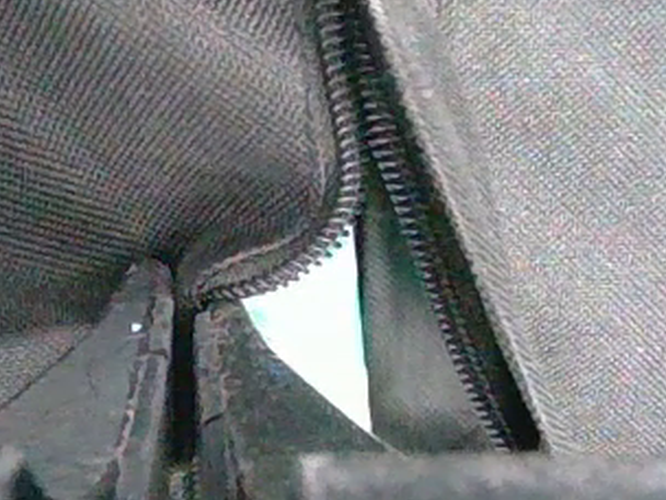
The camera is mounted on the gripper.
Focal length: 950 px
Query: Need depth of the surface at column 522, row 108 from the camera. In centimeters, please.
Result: 14.8 cm.
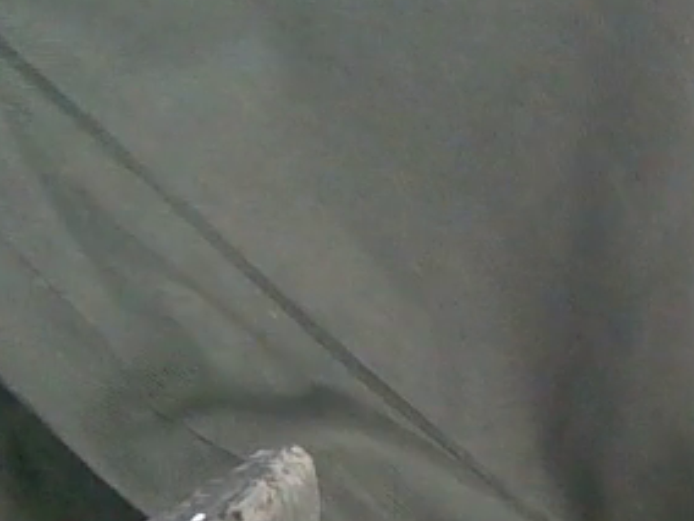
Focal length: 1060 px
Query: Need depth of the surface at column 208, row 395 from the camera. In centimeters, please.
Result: 23.9 cm.
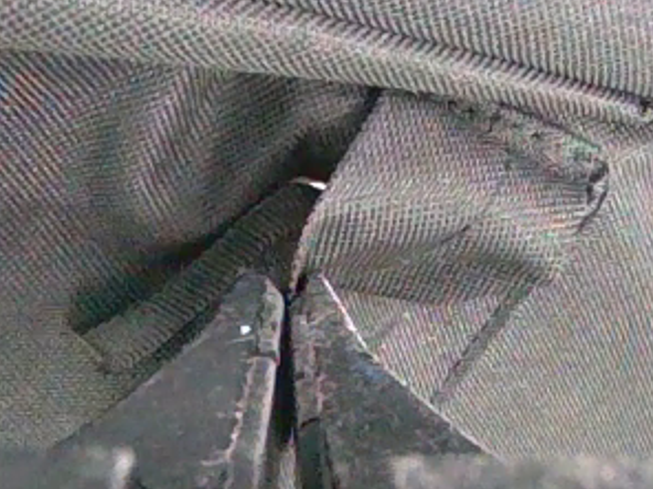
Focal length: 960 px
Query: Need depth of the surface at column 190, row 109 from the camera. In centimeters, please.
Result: 14.4 cm.
